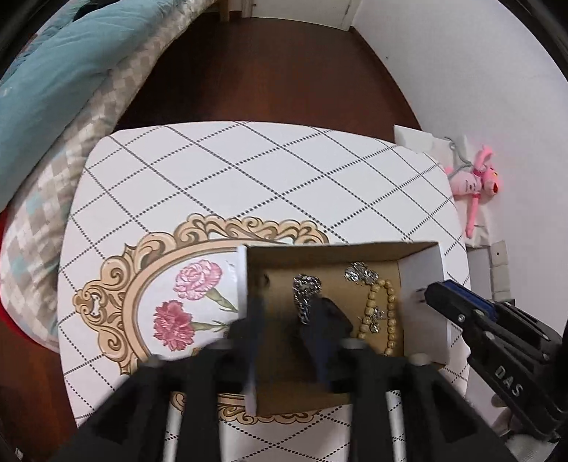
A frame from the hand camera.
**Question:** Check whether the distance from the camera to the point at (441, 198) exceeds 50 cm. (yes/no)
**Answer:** No.

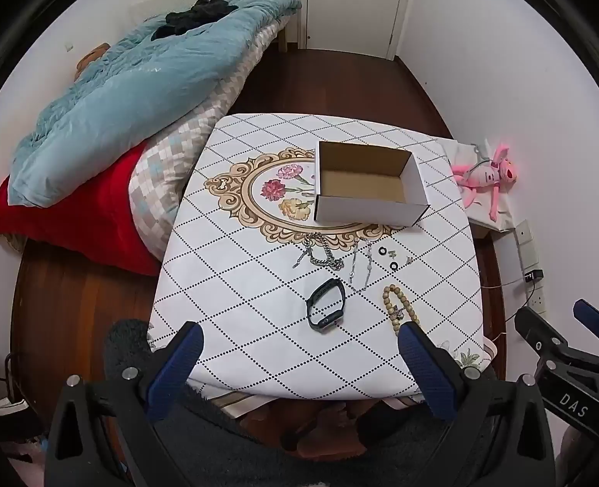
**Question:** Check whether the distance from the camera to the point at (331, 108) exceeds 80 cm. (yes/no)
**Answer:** Yes.

